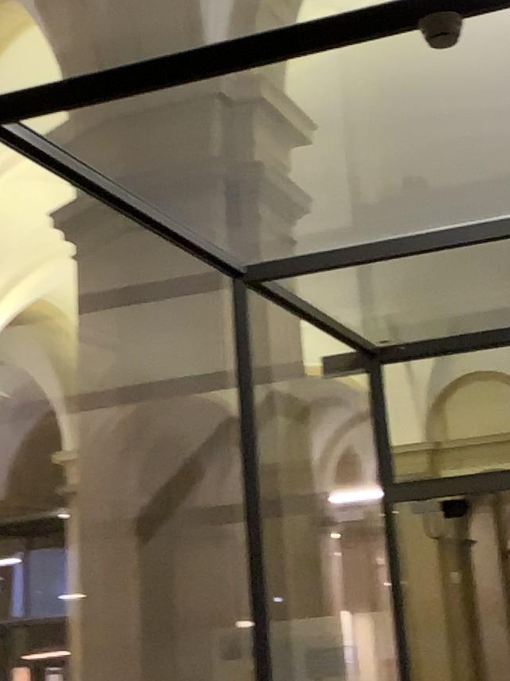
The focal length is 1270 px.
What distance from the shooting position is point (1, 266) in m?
3.55

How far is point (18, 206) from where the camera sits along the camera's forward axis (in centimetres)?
362

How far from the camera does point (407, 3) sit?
123 inches

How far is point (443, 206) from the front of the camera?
15.8 ft

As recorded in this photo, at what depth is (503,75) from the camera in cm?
364
